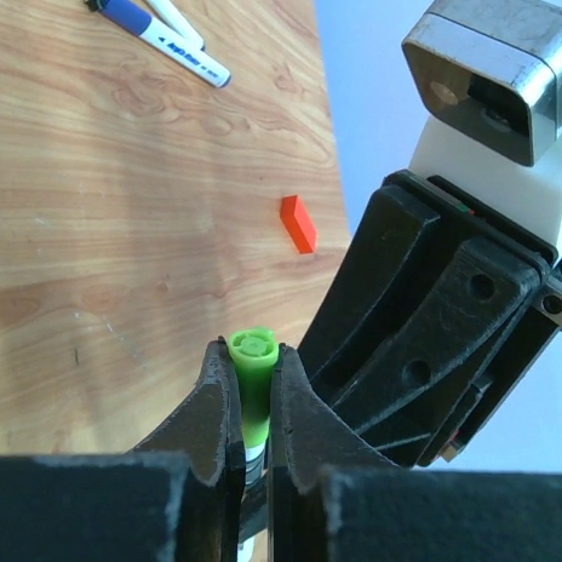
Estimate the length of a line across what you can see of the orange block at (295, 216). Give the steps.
Actual span: about 5.4 cm
Endpoints: (286, 198), (312, 251)
Apparent span = sqrt((312 - 286)^2 + (251 - 198)^2) = 59 px
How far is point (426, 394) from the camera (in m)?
0.174
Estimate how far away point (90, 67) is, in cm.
24.3
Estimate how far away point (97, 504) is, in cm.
3.3
